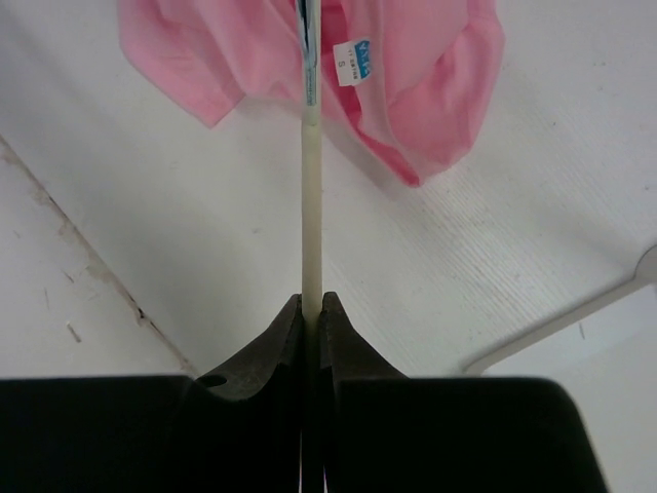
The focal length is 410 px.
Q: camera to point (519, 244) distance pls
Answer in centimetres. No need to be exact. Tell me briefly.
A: The estimated depth of point (519, 244) from the camera is 32 centimetres.
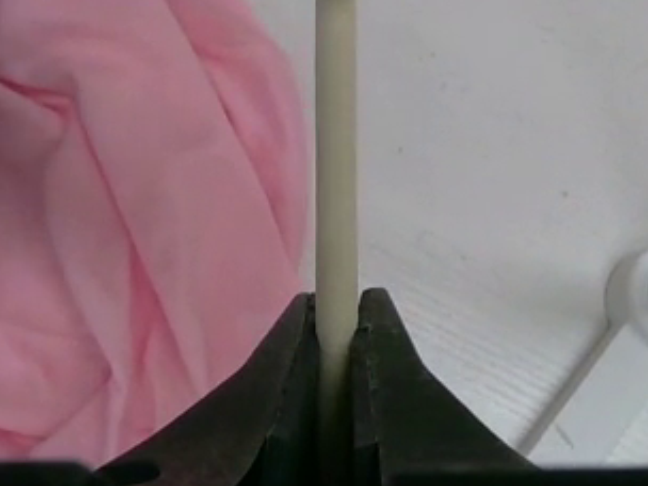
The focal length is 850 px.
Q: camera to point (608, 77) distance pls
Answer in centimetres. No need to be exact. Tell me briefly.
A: The estimated depth of point (608, 77) from the camera is 44 centimetres.
